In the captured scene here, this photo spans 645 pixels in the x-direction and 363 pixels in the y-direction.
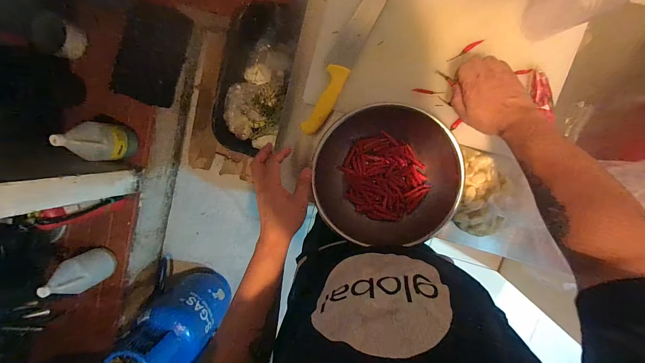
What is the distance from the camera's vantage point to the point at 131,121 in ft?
3.74

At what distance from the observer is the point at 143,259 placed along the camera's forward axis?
1.35 metres

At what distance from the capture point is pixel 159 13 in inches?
44.87

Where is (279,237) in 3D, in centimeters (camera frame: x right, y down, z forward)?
(-6.4, 8.4, 41.5)

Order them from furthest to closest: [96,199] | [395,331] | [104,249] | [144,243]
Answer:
1. [144,243]
2. [104,249]
3. [96,199]
4. [395,331]

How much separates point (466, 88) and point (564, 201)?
0.23 metres

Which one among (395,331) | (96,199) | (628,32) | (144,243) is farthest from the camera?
(144,243)

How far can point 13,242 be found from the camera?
904 millimetres

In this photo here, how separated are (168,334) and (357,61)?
1.17m

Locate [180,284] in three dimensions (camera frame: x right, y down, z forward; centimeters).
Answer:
(-74.3, 53.8, 144.7)

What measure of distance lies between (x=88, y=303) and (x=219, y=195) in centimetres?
80.3

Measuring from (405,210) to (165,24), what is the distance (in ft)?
4.16

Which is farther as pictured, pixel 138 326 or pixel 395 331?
pixel 138 326

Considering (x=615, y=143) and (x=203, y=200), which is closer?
(x=615, y=143)

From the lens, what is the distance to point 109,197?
1.10 meters

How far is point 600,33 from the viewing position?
1.827 feet

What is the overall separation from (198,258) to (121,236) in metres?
0.38

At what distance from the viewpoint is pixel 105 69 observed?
3.478ft

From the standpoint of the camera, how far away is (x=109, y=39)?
3.507 feet

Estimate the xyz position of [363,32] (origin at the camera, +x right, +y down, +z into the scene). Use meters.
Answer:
(0.076, -0.277, 0.512)

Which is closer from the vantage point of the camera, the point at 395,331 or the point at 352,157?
the point at 395,331

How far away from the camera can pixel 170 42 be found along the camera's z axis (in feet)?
3.87

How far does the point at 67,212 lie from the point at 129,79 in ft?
1.83
